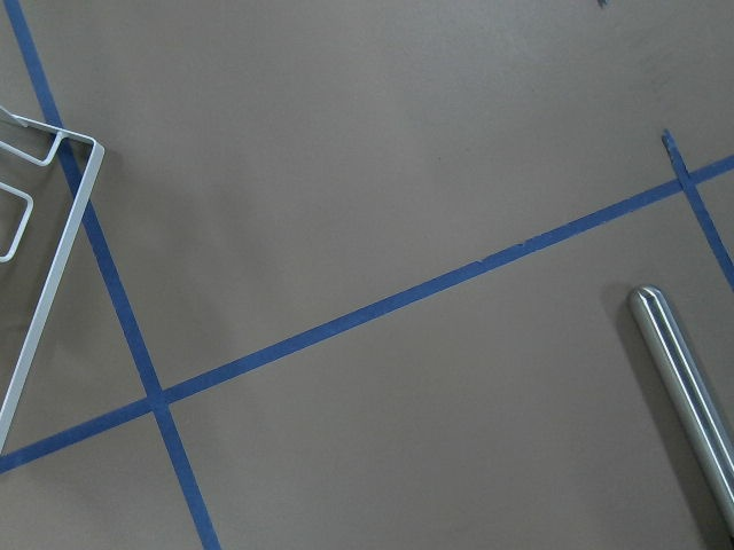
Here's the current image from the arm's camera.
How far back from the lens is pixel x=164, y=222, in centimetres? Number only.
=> 36.1
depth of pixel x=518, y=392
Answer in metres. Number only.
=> 0.364
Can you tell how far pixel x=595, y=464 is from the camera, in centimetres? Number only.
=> 36.2
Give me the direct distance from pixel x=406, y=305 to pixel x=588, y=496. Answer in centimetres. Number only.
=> 17.8
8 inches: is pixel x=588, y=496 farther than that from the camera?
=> Yes
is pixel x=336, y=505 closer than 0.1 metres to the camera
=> No
